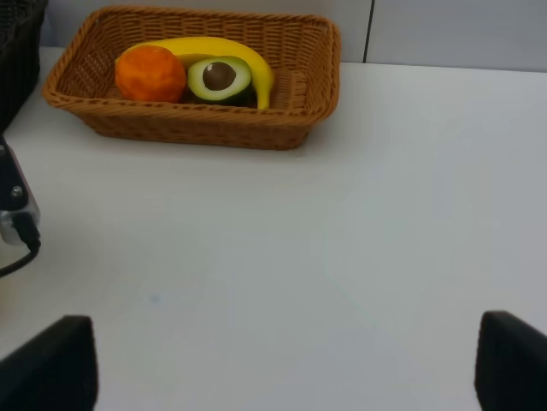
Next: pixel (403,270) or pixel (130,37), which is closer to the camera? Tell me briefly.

Out of pixel (403,270) and pixel (130,37), closest to the camera is pixel (403,270).

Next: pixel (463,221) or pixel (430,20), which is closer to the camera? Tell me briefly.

Out of pixel (463,221) and pixel (430,20), closest to the camera is pixel (463,221).

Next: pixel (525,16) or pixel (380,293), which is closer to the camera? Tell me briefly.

Out of pixel (525,16) and pixel (380,293), closest to the camera is pixel (380,293).

